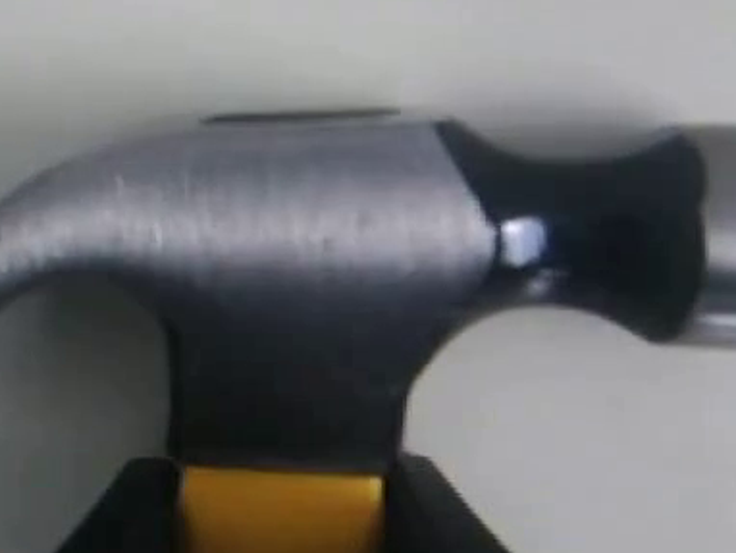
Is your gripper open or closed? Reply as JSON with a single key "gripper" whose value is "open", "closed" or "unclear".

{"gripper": "open"}

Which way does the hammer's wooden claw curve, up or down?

Down, but the claw is metal, not wooden.

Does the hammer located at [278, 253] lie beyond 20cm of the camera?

No.

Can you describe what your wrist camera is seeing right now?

A claw hammer's metal head fills most of the view, with its curved claw to the left and its striking end running off the right edge. Below the head is a yellow part between two dark gripper fingers. The background is a plain, pale grey surface.

